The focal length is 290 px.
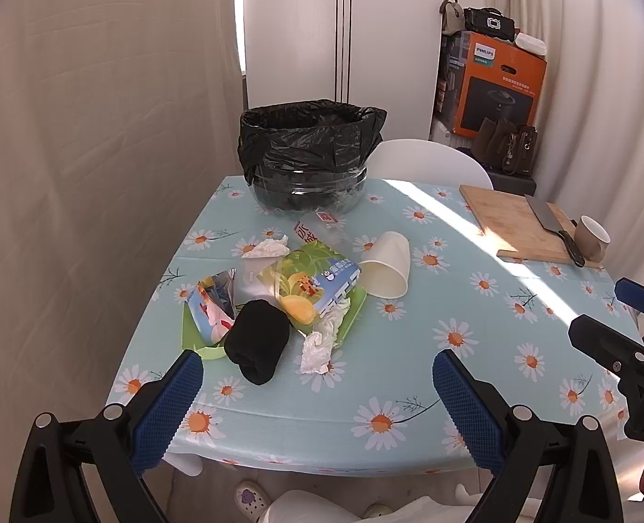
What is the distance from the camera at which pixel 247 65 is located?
3.921ft

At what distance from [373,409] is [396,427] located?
0.112 ft

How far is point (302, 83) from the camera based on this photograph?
1268mm

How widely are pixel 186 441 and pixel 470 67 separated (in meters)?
1.469

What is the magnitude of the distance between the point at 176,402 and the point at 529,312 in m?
0.493

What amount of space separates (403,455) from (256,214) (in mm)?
480

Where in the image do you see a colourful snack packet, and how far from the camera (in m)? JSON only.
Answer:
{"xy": [313, 279], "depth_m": 0.337}

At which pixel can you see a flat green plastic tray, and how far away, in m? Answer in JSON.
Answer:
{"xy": [354, 302], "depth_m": 0.361}

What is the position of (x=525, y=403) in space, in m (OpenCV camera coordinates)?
(0.266, 0.181, 0.267)

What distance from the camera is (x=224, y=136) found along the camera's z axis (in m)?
1.093

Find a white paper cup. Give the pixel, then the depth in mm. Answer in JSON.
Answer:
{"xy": [386, 265], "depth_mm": 378}

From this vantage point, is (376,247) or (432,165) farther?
(432,165)

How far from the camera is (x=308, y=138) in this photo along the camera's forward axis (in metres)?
0.395

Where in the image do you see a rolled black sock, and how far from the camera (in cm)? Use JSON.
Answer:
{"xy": [257, 337], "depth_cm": 28.6}

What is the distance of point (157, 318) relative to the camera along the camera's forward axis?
1.189ft

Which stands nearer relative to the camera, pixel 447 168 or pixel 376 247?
pixel 376 247

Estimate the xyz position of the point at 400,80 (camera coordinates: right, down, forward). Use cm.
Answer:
(40.3, -93.1, 122.2)

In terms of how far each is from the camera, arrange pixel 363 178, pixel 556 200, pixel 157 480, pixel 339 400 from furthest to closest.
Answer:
1. pixel 556 200
2. pixel 157 480
3. pixel 363 178
4. pixel 339 400

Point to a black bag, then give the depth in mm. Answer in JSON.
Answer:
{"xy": [310, 157], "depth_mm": 415}

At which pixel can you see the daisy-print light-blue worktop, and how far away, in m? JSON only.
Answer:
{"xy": [409, 341], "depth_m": 0.348}

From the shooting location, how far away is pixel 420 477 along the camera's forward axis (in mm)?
740

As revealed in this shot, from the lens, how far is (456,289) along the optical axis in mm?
414

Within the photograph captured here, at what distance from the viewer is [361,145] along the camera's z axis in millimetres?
435
